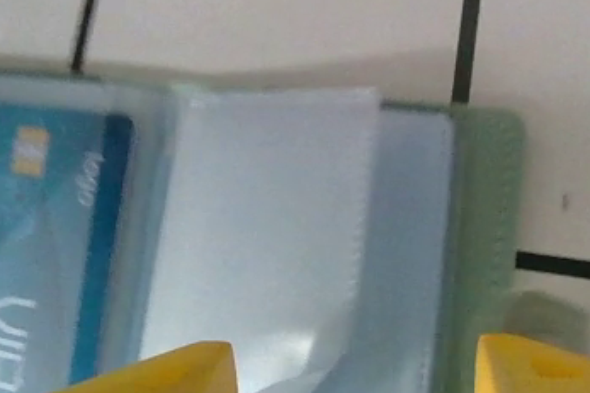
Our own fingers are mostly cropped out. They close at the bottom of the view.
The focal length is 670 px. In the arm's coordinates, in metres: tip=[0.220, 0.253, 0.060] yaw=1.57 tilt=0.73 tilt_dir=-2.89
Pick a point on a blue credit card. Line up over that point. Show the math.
Blue credit card: at (16, 245)
Spot straight below the gripper: (398, 352)
Error right in the image ≈ -0.089 m
Error up in the image ≈ 0.024 m
Image right, in the arm's axes = (cos(yaw), sin(yaw)) = (cos(1.57), sin(1.57)) = (0.001, 1.000)
Image up, in the arm's axes = (-sin(yaw), cos(yaw)) = (-1.000, 0.001)
Move = error right · image right + error up · image up = -0.089 · (0.001, 1.000) + 0.024 · (-1.000, 0.001) = (-0.024, -0.089) m
Target = tip + move = (0.220, 0.253) + (-0.024, -0.089) = (0.196, 0.164) m
Distance to move = √((-0.024)² + (-0.089)²) = 0.092 m
Lined up to begin with (within 0.02 m)? 0.092 ≥ 0.02, so no
